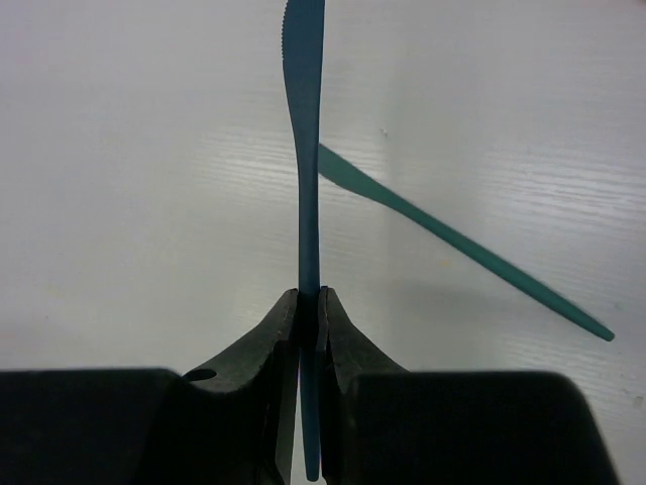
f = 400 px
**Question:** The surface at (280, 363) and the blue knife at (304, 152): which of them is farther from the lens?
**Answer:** the blue knife at (304, 152)

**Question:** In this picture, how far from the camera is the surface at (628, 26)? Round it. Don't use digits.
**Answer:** seven inches

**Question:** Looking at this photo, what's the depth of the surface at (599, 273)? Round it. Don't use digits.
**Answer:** eight inches

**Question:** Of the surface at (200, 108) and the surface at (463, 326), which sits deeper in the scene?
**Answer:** the surface at (200, 108)

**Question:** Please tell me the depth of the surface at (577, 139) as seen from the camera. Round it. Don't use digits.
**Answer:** eight inches

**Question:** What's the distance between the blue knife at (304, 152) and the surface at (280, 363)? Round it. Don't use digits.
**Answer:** three inches

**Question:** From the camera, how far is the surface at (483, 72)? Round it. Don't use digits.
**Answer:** eight inches

